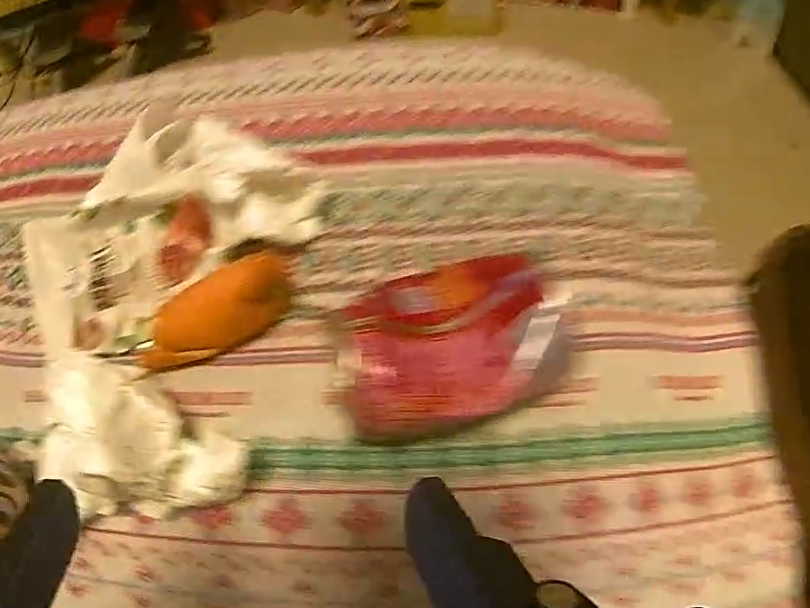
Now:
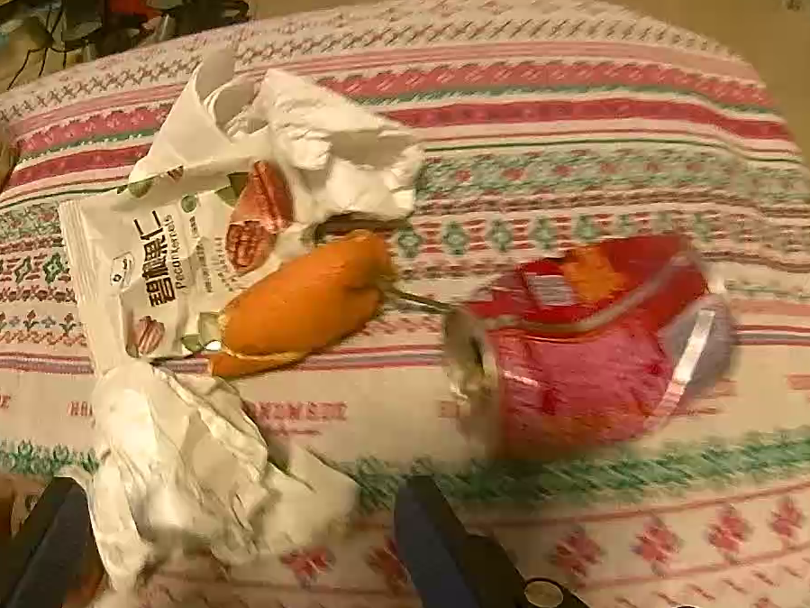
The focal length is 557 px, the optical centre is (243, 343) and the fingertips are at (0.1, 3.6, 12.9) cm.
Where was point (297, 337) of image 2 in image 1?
[210, 338]
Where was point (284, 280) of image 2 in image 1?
[199, 291]
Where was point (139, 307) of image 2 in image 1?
[85, 311]
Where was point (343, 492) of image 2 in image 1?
[240, 460]
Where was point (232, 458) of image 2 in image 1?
[148, 427]
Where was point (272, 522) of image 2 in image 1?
[179, 482]
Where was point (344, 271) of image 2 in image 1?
[244, 285]
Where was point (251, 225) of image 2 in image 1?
[177, 247]
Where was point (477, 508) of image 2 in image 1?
[355, 478]
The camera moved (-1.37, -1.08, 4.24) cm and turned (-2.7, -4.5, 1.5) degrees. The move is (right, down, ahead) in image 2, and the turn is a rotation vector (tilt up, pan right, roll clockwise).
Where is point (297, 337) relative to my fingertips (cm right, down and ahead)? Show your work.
Match in image 1: (210, 338)
Lens distortion: small
Corrected for the turn = (210, 338) rotated by (2.7, 4.5, -1.5) degrees = (253, 312)
Disparity in x = 253 - 297 = -44 px
Pixels from centre = 253 - 243 = 10 px
Depth = (focal length × move right - pixels from centre × move ahead) / disparity = (557 × (-1.37) - 10 × 4.24) / (-44) = (-763.09 - 42.4) / (-44) = -805.49 / (-44) = 18.3 cm
Right of the camera = (x - centre x) × depth / focal length = (297 - 243) × 18.3 / 557 = 1.8 cm
Down from the camera = (y - centre y) × depth / focal length = (337 - 343) × 18.3 / 557 = -0.2 cm
From the fingertips = (right, down, depth) - fingertips = (1.8, -0.2, 18.3) - (0.1, 3.6, 12.9) = (1.7, -3.8, 5.4) cm
Would the fingertips close on that exact spot? no
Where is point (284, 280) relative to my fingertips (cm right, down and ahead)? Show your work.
Match in image 1: (199, 291)
Lens distortion: small
Corrected for the turn = (199, 291) rotated by (2.7, 4.5, -1.5) degrees = (241, 265)
Disparity in x = 241 - 284 = -43 px
Pixels from centre = 241 - 243 = -2 px
Depth = (focal length × move right - pixels from centre × move ahead) / disparity = (557 × (-1.37) - (-2) × 4.24) / (-43) = (-763.09 - (-8.48)) / (-43) = -754.61 / (-43) = 17.5 cm
Right of the camera = (x - centre x) × depth / focal length = (284 - 243) × 17.5 / 557 = 1.3 cm
Down from the camera = (y - centre y) × depth / focal length = (280 - 343) × 17.5 / 557 = -2.0 cm
From the fingertips = (right, down, depth) - fingertips = (1.3, -2.0, 17.5) - (0.1, 3.6, 12.9) = (1.2, -5.6, 4.6) cm
Would the fingertips close on that exact spot? no
